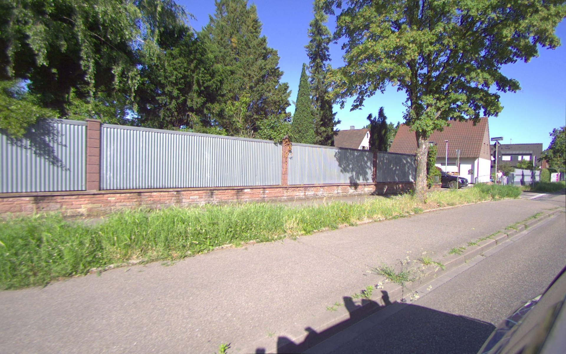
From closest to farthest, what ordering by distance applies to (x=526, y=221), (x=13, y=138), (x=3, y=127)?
(x=3, y=127) < (x=13, y=138) < (x=526, y=221)

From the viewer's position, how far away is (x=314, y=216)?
22.6 ft

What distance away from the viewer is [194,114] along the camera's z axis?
10.1 meters

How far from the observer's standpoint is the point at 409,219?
26.9 ft

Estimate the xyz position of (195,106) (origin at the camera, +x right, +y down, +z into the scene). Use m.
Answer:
(-2.99, -2.29, 10.42)

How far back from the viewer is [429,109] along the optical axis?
10.6 meters

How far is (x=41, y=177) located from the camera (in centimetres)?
639

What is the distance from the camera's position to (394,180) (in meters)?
16.3

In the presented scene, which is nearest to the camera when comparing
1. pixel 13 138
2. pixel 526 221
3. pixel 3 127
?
pixel 3 127

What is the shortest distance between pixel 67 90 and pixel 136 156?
5.17 m

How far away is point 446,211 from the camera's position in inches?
391

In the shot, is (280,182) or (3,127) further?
(280,182)

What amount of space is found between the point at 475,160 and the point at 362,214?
31.8m

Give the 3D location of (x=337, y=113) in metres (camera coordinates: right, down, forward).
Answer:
(2.69, -2.66, 13.38)

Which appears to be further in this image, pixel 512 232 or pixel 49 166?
pixel 512 232

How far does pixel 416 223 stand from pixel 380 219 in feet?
2.86

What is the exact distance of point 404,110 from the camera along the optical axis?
453 inches

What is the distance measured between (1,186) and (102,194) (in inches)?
71.3

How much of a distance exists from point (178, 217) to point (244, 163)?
16.1 feet

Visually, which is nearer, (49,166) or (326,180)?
(49,166)

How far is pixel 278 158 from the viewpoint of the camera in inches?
436

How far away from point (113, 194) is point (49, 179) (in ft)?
4.36

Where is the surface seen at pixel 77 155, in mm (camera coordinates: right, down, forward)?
(-4693, -411, 6822)
